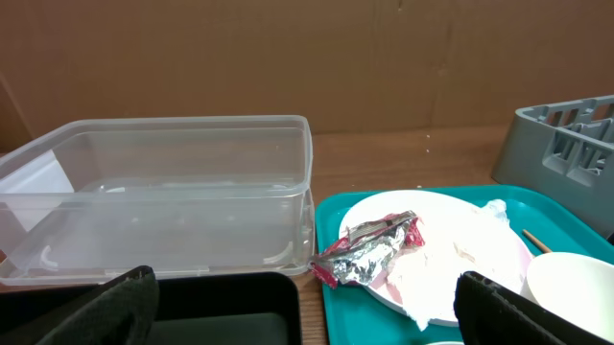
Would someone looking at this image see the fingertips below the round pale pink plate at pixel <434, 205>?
Yes.
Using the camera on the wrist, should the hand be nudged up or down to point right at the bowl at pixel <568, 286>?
It has to go down to point at the bowl at pixel <568, 286>.
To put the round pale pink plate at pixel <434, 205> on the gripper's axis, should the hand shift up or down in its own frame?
For pointing at the round pale pink plate at pixel <434, 205>, the required vertical shift in the gripper's frame is down.
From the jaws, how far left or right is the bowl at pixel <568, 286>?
Best guess: 6.4 inches to the right.
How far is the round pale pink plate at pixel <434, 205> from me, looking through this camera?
Depth: 14.9 inches.
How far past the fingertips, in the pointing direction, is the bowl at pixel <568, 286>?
Close to 2.8 inches.
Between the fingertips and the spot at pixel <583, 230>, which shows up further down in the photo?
The fingertips are further down in the photo.
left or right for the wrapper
Right, as far as I can tell.
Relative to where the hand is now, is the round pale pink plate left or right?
Confirmed: right.
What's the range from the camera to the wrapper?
I'd estimate 10.7 inches.
